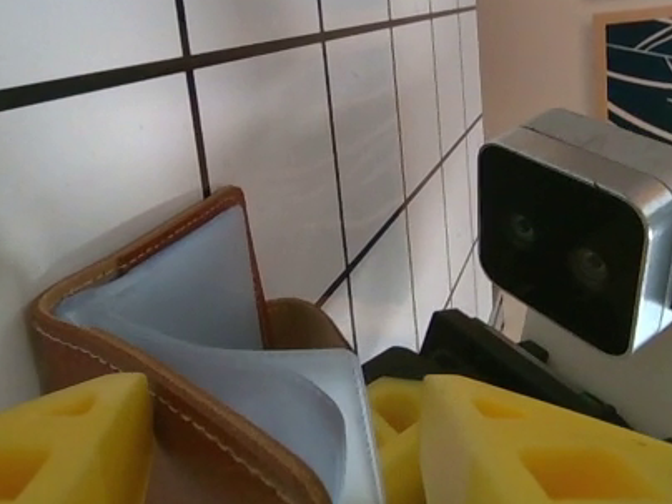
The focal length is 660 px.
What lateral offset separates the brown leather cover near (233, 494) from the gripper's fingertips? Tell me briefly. 0.7cm left, more or less.
